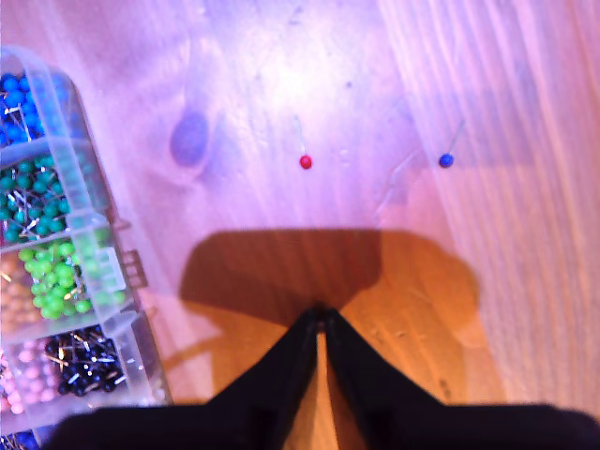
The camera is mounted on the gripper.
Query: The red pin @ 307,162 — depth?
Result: 12.6 centimetres.
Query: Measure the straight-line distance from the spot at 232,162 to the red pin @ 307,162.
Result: 2.3 centimetres.
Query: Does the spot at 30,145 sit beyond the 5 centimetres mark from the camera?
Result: Yes.
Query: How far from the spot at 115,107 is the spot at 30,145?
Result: 2.5 centimetres.
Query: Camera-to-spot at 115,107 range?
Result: 12.6 centimetres.
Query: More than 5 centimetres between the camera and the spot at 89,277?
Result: Yes.
